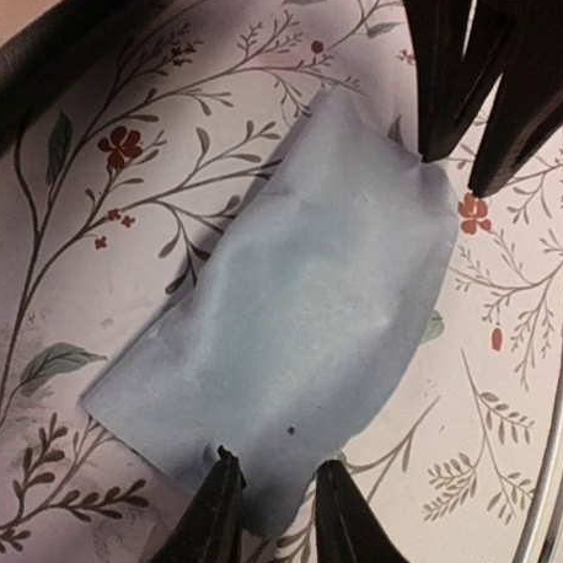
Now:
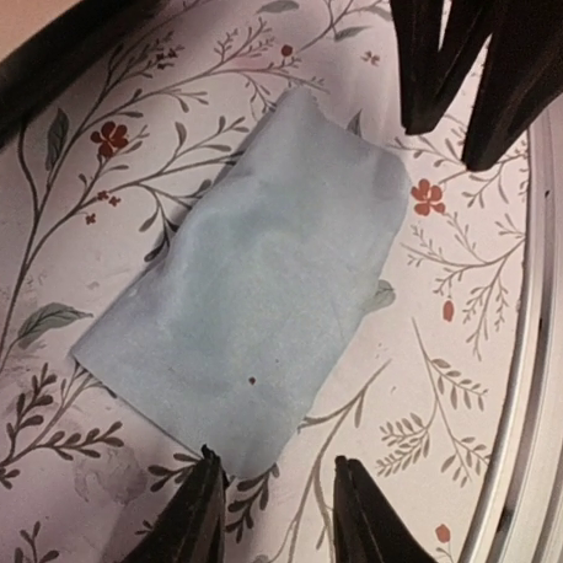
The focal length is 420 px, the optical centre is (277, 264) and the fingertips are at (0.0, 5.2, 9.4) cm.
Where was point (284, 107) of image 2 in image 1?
[321, 112]
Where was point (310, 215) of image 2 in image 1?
[354, 239]
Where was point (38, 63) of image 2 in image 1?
[37, 62]
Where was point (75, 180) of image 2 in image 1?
[81, 196]
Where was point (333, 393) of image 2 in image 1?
[381, 438]
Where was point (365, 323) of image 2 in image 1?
[414, 359]
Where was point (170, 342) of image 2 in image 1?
[198, 393]
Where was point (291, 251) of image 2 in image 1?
[335, 282]
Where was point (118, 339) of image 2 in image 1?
[137, 389]
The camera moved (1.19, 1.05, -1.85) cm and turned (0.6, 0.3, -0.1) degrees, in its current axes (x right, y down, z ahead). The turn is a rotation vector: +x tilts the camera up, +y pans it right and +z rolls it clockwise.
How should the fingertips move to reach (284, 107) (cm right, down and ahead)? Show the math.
In image 1: (321, 112)
Lens distortion: small
Without the rotation = (321, 112) rotated by (-0.6, -0.3, 0.1) degrees = (319, 117)
Disparity in x = 319 − 284 = 35 px
Pixels from centre = 319 − 277 = 42 px
Depth = (focal length × move right − pixels from centre × move ahead) / disparity = (420 × 1.19 − 42 × (-1.85)) / 35 = (499.8 − (-77.7)) / 35 = 577.5 / 35 = 16.5 cm
Right of the camera ≈ 0.3 cm
Down from the camera ≈ -6.5 cm
From the fingertips = (right, down, depth) − fingertips = (0.3, -6.5, 16.5) − (0.0, 5.2, 9.4) = (0.3, -11.7, 7.1) cm
Between the fingers? no
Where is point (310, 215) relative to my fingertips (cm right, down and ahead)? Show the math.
In image 1: (354, 239)
Lens distortion: small
Without the rotation = (354, 239) rotated by (-0.6, -0.3, 0.1) degrees = (352, 244)
Disparity in x = 352 − 310 = 42 px
Pixels from centre = 352 − 277 = 75 px
Depth = (focal length × move right − pixels from centre × move ahead) / disparity = (420 × 1.19 − 75 × (-1.85)) / 42 = (499.8 − (-138.75)) / 42 = 638.55 / 42 = 15.2 cm
Right of the camera = (x − centre x) × depth / focal length = (310 − 277) × 15.2 / 420 = 1.2 cm
Down from the camera = (y − centre y) × depth / focal length = (215 − 264) × 15.2 / 420 = -1.8 cm
From the fingertips = (right, down, depth) − fingertips = (1.2, -1.8, 15.2) − (0.0, 5.2, 9.4) = (1.2, -7.0, 5.8) cm
Between the fingers? no
